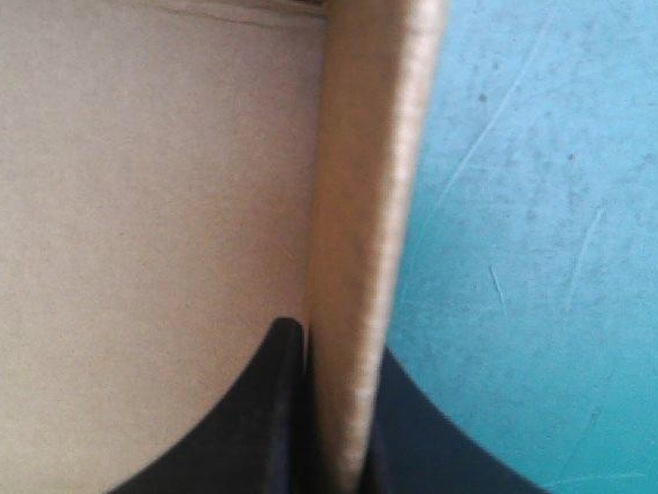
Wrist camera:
3D dist pixel x=61, y=425 to pixel x=214, y=179 (meters): 0.098
3D dist pixel x=484, y=18 to pixel x=625, y=310 (meters): 0.098
3D dist pixel x=312, y=48 to pixel x=523, y=348 (meters): 0.112
pixel x=312, y=48 distance from viewpoint (meters): 0.158
lens-to-pixel x=300, y=290 distance (meters): 0.178
range to pixel x=214, y=179 (meters): 0.169
